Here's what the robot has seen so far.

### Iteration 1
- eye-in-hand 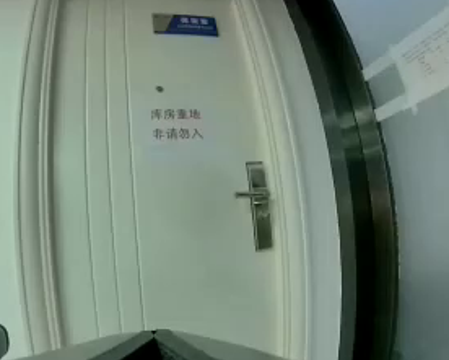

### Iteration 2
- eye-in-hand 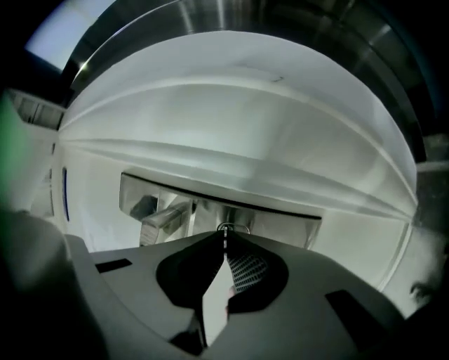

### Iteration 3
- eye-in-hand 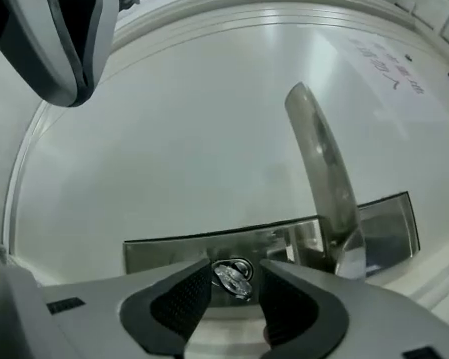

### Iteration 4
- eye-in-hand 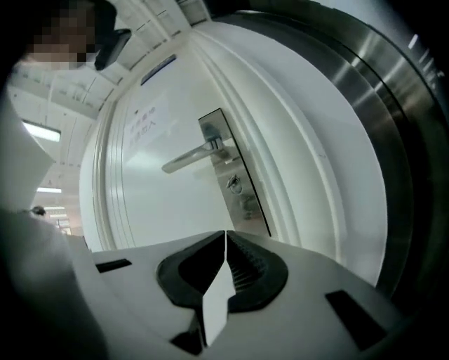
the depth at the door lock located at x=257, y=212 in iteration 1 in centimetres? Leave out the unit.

93.7

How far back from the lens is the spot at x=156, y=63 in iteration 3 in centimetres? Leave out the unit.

27.9

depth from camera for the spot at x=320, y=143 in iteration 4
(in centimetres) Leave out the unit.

14.1

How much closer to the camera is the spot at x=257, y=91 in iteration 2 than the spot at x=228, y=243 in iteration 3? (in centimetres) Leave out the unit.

5.0

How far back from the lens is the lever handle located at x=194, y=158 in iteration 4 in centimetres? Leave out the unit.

19.1

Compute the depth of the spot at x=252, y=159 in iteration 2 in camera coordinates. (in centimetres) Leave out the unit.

9.4

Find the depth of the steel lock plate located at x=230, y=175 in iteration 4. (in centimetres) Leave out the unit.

22.3

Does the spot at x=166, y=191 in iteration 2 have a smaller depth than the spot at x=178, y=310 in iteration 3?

No

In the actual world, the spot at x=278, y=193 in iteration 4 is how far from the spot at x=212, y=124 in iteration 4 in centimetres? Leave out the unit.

22.3

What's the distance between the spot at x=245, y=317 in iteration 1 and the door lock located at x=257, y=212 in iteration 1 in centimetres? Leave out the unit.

39.2

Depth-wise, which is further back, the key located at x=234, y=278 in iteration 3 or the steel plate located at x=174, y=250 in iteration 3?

steel plate

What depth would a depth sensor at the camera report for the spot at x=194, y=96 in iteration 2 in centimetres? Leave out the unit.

8.4

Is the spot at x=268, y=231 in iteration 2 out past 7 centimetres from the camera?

Yes

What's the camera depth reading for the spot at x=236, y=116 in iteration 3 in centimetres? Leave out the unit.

17.8

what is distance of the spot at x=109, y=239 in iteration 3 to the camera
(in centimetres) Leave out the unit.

16.0

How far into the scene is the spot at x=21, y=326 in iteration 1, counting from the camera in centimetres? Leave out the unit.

51.5

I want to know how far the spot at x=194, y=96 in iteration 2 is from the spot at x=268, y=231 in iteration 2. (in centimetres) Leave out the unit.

16.9

